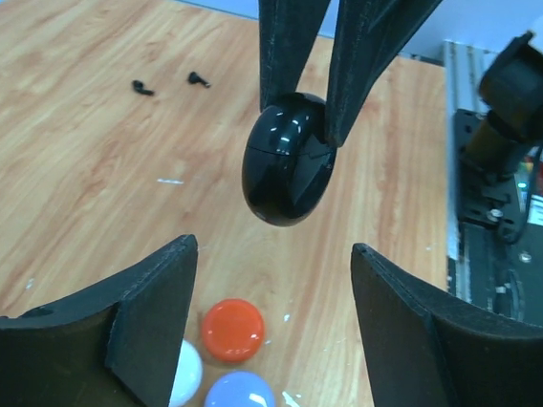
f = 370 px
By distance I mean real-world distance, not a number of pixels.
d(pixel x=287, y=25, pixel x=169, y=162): 12.3 inches
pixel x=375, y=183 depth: 16.7 inches
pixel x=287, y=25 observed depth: 4.8 inches
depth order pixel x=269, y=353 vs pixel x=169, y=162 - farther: Pixel x=169, y=162
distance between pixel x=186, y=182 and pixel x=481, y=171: 13.2 inches
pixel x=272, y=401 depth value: 10.3 inches
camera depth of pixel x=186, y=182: 15.6 inches
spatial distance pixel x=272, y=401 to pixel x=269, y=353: 1.6 inches
